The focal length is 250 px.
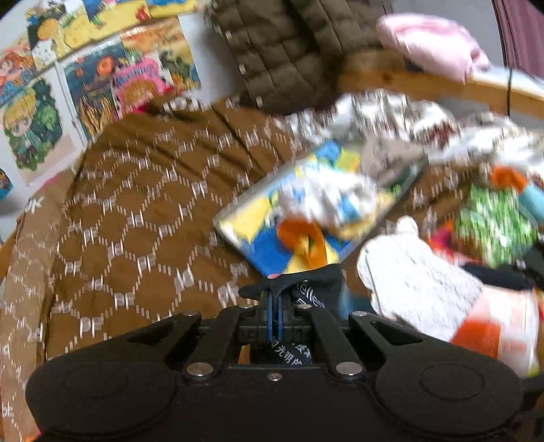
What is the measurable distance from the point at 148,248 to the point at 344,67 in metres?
0.717

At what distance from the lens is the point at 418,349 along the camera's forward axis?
62 mm

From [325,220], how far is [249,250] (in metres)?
0.121

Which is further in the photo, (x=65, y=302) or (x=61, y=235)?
(x=61, y=235)

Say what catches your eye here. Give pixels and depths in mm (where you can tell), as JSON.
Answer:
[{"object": "brown blanket", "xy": [136, 211], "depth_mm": 419}, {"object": "black cloth", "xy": [306, 289]}, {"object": "tray", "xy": [238, 218], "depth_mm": 472}]

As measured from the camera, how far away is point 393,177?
1.225 feet

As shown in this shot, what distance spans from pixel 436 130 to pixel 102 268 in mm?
692

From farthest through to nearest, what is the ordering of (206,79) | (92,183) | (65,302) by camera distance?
(206,79) → (92,183) → (65,302)

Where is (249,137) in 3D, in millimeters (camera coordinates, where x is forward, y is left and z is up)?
(535, 57, 216)

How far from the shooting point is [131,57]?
2.273ft

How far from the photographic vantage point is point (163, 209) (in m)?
0.435

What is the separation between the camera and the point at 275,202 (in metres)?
0.492

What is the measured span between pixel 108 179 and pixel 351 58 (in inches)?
28.58

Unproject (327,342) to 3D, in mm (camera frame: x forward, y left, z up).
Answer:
(72, -16, -33)

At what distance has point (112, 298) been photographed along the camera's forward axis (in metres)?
0.302

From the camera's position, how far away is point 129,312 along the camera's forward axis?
0.288 m

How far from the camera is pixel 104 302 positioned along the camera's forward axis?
0.287m

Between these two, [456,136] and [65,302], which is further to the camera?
[456,136]
